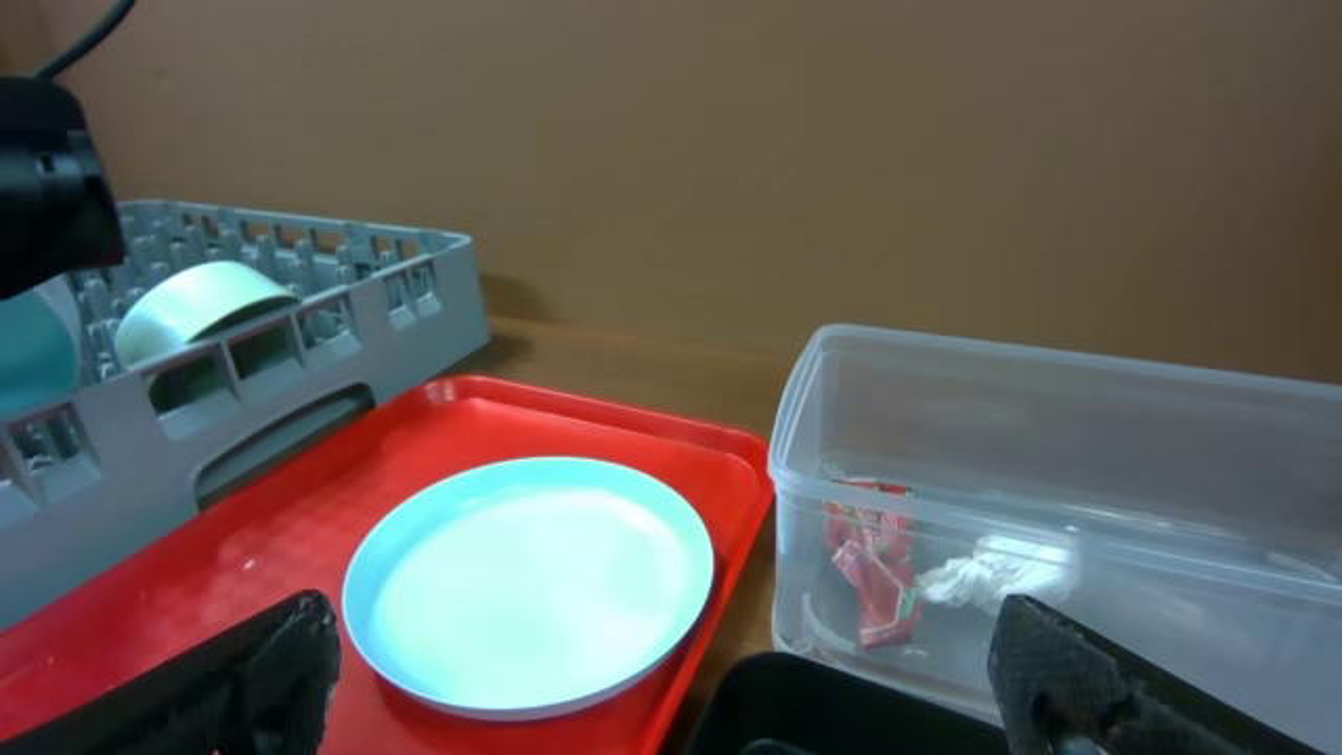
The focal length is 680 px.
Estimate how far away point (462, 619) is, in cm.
33.5
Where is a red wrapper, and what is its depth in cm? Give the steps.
Location: (869, 535)
Edges: (844, 575), (913, 568)
Size in the image = sqrt((913 - 844)**2 + (575 - 568)**2) = 69 px
Actual size ~ 2.9 cm
Depth = focal length * actual size / size in the image = 680 * 2.9 / 69 = 28.6 cm
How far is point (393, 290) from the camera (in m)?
0.555
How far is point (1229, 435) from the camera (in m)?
0.365
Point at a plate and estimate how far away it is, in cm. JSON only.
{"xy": [529, 577], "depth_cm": 36.1}
